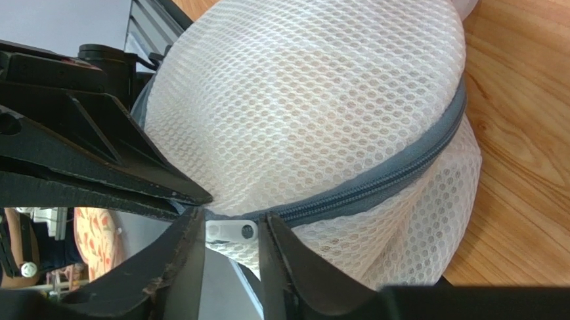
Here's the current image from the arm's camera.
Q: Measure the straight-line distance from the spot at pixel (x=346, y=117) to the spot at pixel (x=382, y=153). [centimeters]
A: 1.8 cm
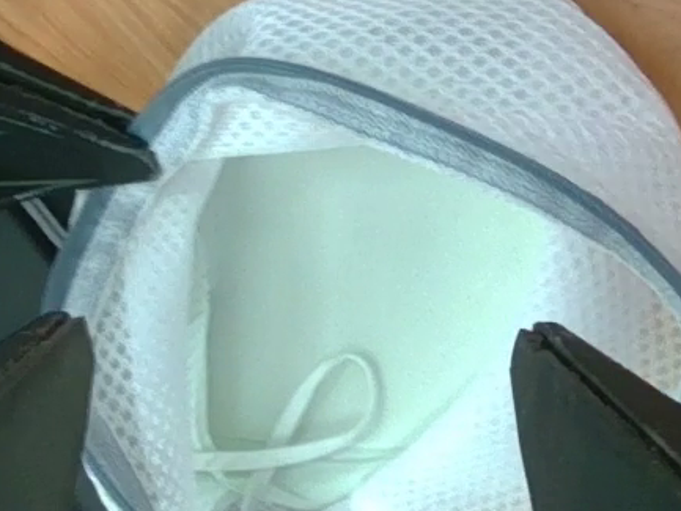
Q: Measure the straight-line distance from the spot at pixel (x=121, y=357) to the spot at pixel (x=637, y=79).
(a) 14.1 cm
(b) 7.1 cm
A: (a) 14.1 cm
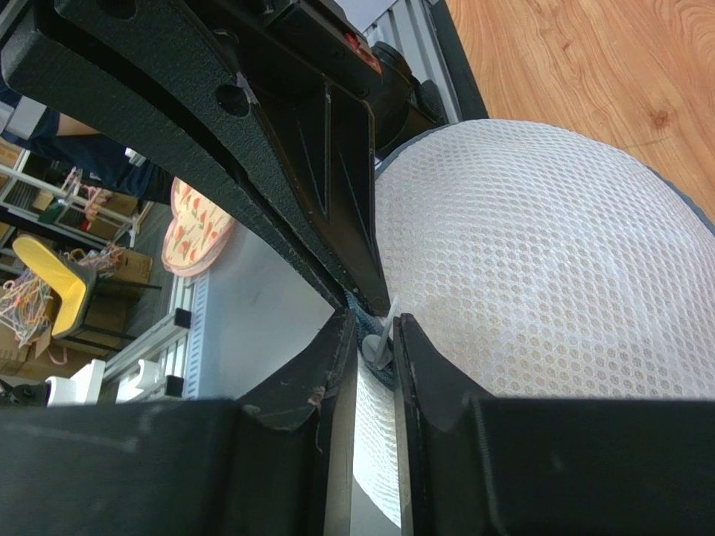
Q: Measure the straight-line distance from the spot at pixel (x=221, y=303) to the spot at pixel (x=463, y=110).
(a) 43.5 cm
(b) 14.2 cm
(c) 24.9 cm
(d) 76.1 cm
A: (a) 43.5 cm
